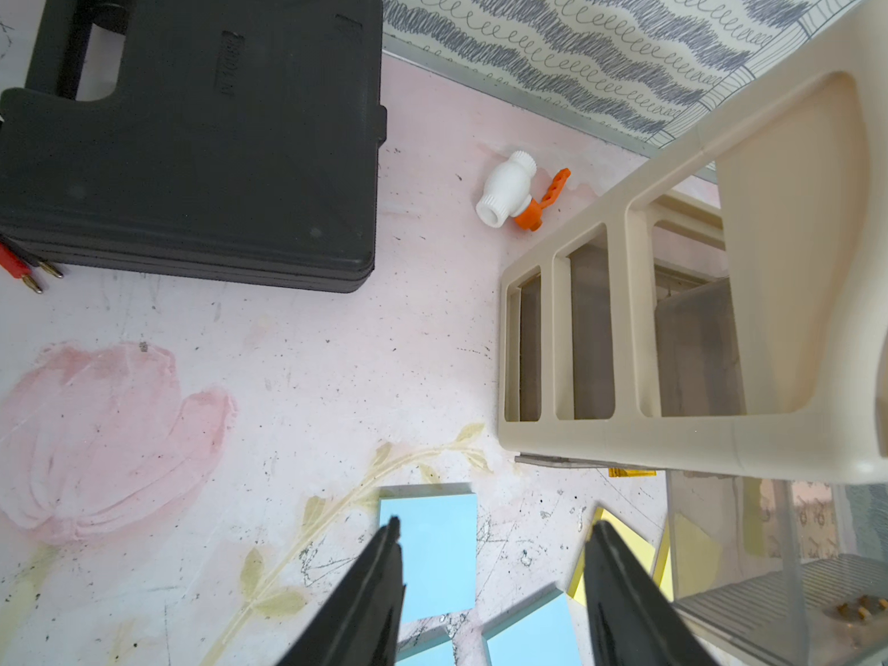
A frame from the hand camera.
* **the white valve L-R distance from jaws:** Right: 0.009 m
* **required vertical gripper shift to the black case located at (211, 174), wrist frame:** Up: 0.062 m
* **remaining TCP advance to the white valve:** 0.312 m
* **fingertip-to-black case lateral offset:** Left: 0.165 m
* **TCP to the black case along tool axis:** 0.175 m
* **gripper-frame vertical shift to the white valve:** Up: 0.024 m
